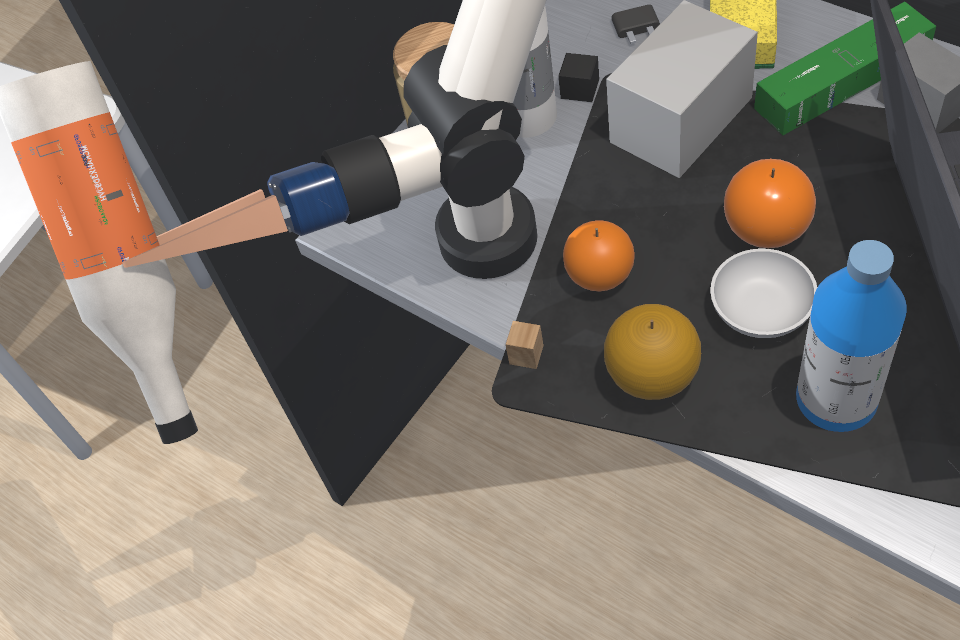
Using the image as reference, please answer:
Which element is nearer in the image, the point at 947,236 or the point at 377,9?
the point at 947,236

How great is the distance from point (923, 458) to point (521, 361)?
0.341 m

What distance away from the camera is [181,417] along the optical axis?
3.118 feet

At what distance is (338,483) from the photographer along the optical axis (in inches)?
72.98

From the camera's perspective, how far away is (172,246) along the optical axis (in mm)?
894

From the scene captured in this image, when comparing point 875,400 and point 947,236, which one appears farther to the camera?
point 875,400

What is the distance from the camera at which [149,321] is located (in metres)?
0.914

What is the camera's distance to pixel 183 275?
220.6 cm

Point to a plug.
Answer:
[635, 22]

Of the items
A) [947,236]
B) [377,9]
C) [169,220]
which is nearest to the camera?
[947,236]

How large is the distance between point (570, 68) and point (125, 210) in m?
0.499

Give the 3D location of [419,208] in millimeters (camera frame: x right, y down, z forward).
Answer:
(-60, -110, 1168)

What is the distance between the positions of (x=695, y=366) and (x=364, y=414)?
92.8cm

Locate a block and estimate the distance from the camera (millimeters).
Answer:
(578,77), 1190 millimeters

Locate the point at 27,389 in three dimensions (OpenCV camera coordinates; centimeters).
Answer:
(-69.7, 10.7, 182.1)

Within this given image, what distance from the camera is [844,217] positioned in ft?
3.584

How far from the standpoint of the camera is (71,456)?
2.019 metres

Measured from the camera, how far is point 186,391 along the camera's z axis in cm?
206.2

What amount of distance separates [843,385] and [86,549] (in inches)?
55.07
